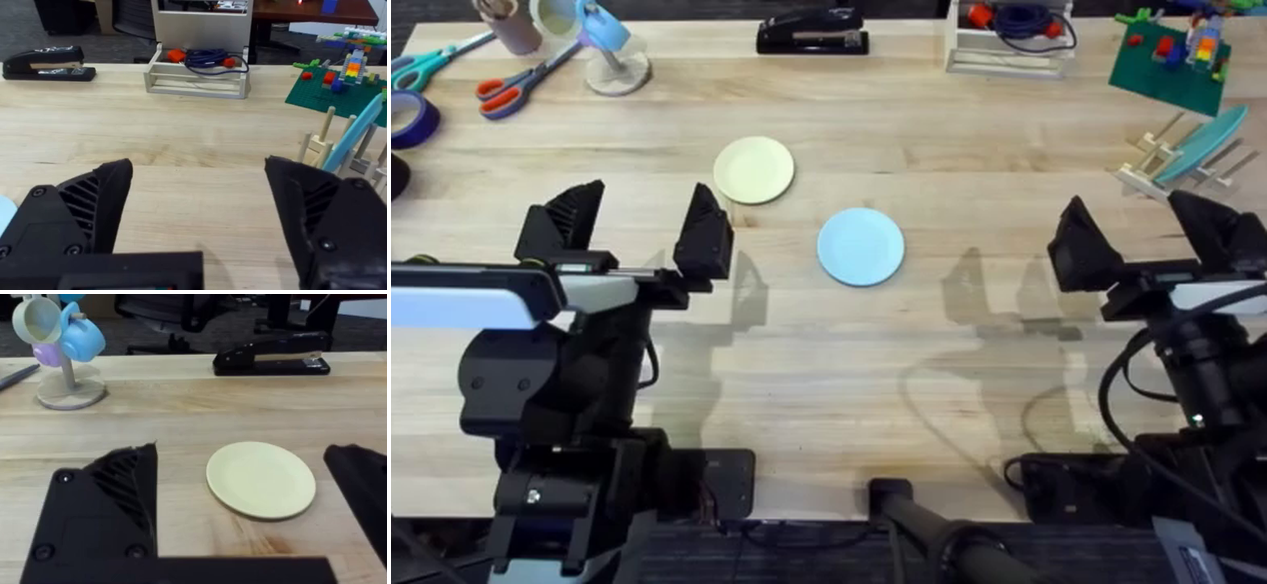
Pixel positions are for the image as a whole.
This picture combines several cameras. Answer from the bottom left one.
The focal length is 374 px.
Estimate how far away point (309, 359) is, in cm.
60.9
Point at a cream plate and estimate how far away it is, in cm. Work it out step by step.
Position in the image: (260, 479)
Endpoints: (207, 462), (313, 498)
Apparent size = sqrt((313 - 207)^2 + (498 - 462)^2) = 112 px
Physical size: about 11.5 cm
Distance = focal length * physical size / apparent size = 374 * 11.5 / 112 = 38.4 cm
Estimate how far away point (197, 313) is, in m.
2.022
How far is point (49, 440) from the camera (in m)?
0.472
